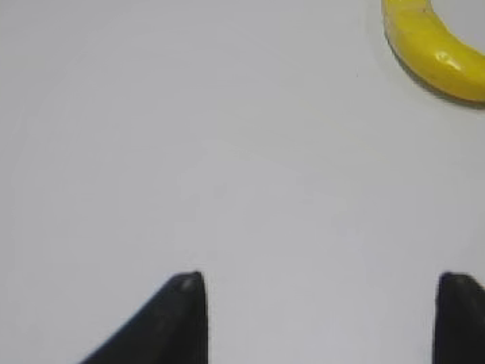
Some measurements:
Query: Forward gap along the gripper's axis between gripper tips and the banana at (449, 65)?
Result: 32.7cm ahead.
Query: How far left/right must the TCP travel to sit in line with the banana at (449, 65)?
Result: That's 9.0cm to the right.
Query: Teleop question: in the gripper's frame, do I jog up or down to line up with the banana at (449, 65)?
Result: It's down in the gripper's frame.
